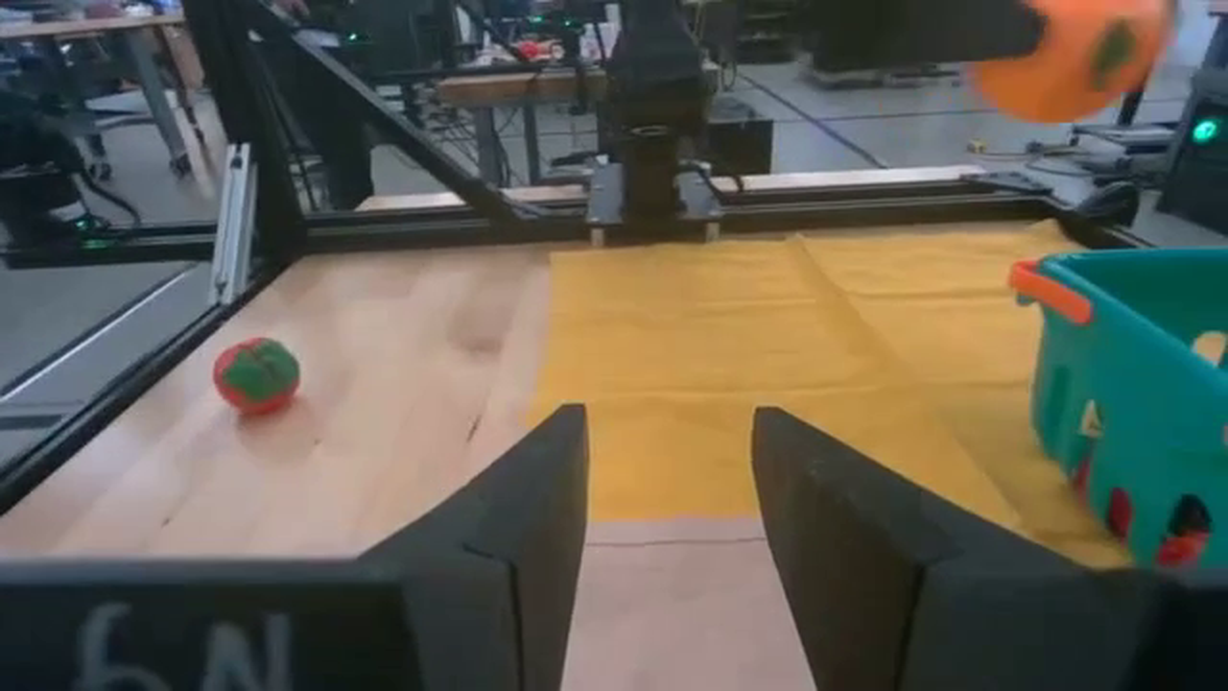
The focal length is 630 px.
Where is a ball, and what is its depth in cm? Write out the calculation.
Position in the image: (254, 365)
Edges: (256, 338), (256, 413)
Apparent size = 413 − 338 = 75 px
Actual size ≈ 4.4 cm
Depth = focal length × actual size / apparent size = 630 × 4.4 / 75 = 37.0 cm
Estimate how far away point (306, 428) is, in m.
0.36
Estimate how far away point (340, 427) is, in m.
0.36
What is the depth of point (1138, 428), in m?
0.22
